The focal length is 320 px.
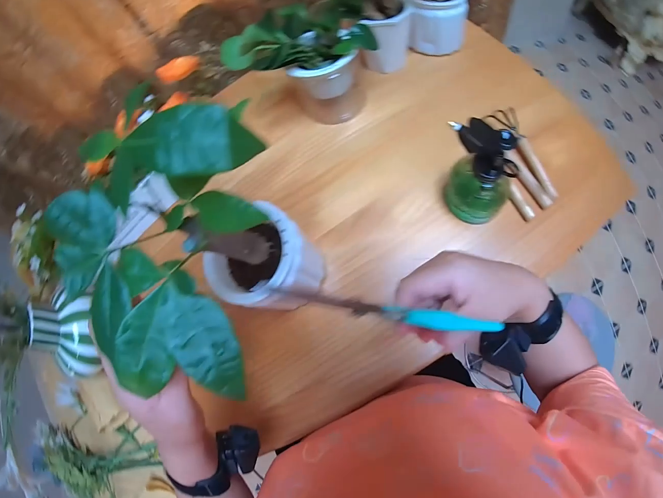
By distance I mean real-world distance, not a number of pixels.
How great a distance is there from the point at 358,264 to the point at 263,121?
30.0 centimetres

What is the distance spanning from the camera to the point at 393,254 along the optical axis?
0.38 metres

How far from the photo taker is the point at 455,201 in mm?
348

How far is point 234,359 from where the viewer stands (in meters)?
0.15

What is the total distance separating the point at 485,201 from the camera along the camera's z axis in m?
0.33

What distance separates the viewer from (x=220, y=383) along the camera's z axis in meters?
0.15

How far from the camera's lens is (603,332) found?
0.51 metres

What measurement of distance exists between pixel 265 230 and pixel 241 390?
18.6cm

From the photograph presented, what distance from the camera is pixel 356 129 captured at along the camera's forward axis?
44.8cm

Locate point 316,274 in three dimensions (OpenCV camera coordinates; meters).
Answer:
(-0.019, 0.031, 0.398)

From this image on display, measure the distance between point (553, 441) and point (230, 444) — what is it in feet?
0.94

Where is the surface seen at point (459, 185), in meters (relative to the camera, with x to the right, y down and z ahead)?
(0.147, -0.075, 0.340)

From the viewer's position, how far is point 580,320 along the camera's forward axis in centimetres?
52.5

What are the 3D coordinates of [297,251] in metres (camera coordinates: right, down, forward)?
(-0.033, 0.003, 0.310)

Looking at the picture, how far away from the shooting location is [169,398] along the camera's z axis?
16.6cm
